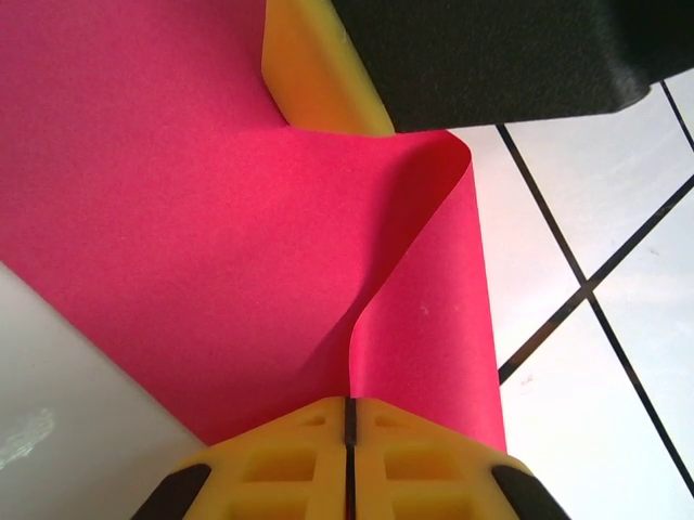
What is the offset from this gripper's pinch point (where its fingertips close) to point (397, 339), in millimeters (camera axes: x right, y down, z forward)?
(11, -16, 9)

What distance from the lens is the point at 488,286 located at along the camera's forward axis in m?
0.121

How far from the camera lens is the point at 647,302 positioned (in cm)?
15.1

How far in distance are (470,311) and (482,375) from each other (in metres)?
0.016

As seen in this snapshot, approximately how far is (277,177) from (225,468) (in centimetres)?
6.2

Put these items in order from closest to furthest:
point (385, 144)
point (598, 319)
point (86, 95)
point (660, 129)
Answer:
point (86, 95) → point (385, 144) → point (598, 319) → point (660, 129)

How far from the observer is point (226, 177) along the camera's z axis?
9.4 centimetres

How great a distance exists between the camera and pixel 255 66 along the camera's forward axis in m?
0.101

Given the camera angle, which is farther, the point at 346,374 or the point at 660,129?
the point at 660,129

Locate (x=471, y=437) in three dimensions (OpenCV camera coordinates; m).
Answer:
(0.030, 0.042, 0.102)

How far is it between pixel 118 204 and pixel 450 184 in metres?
0.082

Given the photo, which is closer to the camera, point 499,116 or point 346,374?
point 499,116

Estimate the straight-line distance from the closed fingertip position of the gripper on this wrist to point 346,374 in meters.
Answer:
0.010

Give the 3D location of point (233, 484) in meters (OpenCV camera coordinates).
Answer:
(-0.016, 0.032, 0.060)

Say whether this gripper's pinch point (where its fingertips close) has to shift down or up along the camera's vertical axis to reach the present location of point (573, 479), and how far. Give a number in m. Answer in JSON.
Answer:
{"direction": "down", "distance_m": 0.029}

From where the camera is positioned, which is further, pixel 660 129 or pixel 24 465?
pixel 660 129

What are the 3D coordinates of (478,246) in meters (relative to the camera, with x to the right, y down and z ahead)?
(0.037, -0.004, 0.119)

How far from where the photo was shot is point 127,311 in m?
0.082

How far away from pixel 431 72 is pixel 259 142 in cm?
4.8

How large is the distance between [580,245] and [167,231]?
0.413ft

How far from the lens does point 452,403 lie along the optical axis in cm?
10.2

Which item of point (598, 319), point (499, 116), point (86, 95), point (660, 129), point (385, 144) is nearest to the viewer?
point (499, 116)

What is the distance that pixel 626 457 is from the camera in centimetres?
13.4

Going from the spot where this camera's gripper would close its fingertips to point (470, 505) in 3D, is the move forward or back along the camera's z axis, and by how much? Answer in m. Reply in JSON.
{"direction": "back", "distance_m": 0.036}

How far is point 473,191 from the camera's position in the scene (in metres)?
0.122

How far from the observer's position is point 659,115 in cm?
17.3

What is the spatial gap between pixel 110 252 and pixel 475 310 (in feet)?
0.280
